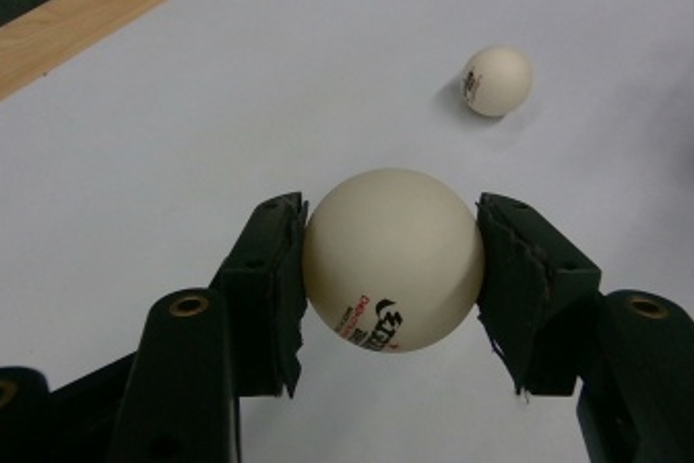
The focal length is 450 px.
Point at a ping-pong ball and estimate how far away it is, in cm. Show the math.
Position in the image: (496, 75)
Endpoints: (461, 82), (529, 82)
Size in pixels = 529 - 461 = 68 px
True size ~ 3.7 cm
Distance from the camera = focal length * true size / size in pixels = 450 * 3.7 / 68 = 24.5 cm
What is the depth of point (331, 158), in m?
0.259
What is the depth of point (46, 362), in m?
0.203
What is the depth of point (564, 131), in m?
0.270
